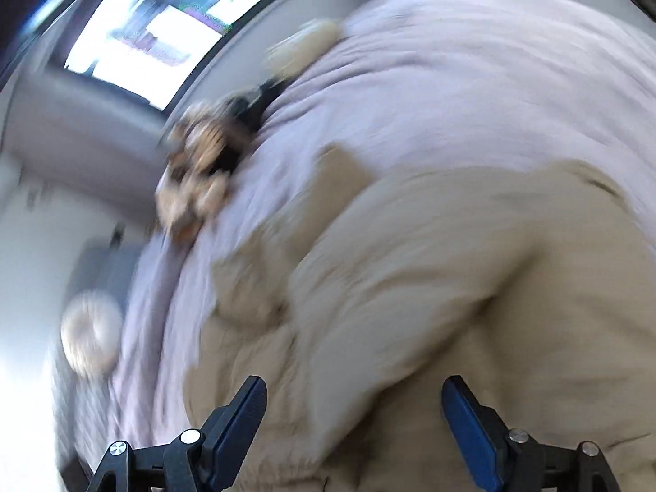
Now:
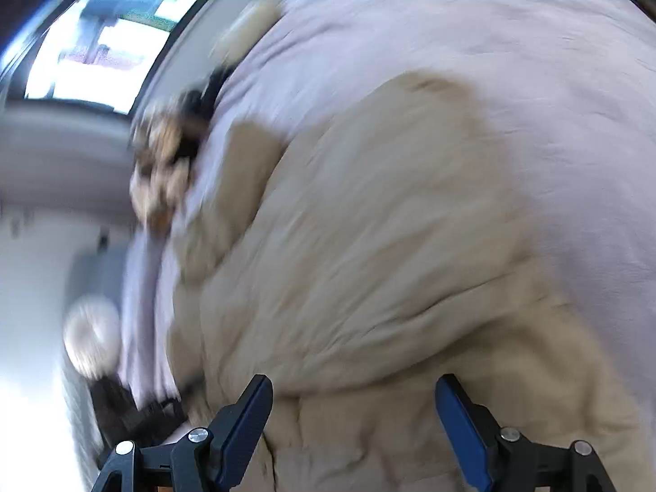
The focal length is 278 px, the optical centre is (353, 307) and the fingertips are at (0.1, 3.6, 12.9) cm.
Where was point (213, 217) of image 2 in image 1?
[281, 256]
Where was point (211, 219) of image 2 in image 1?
[277, 258]
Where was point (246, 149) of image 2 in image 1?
[340, 182]
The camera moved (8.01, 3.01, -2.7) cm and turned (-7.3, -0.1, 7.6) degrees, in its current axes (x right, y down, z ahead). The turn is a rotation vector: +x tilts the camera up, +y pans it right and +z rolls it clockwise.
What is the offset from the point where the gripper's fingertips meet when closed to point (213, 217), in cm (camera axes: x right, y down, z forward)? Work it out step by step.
Match in image 1: (281, 256)
Lens distortion: too large to triangulate
Depth: about 24.9 cm
Right of the camera: about -14.3 cm
Down from the camera: about -9.3 cm
From the fingertips = (right, down, depth) - fingertips = (-14.3, -9.3, 24.9) - (0.1, 3.6, 12.9) = (-14.4, -12.9, 12.0) cm
Between the fingers? no
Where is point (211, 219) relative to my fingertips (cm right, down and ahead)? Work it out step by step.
Match in image 1: (277, 258)
Lens distortion: too large to triangulate
Depth: about 25.3 cm
Right of the camera: about -14.8 cm
Down from the camera: about -9.2 cm
From the fingertips = (right, down, depth) - fingertips = (-14.8, -9.2, 25.3) - (0.1, 3.6, 12.9) = (-14.9, -12.8, 12.4) cm
Between the fingers? no
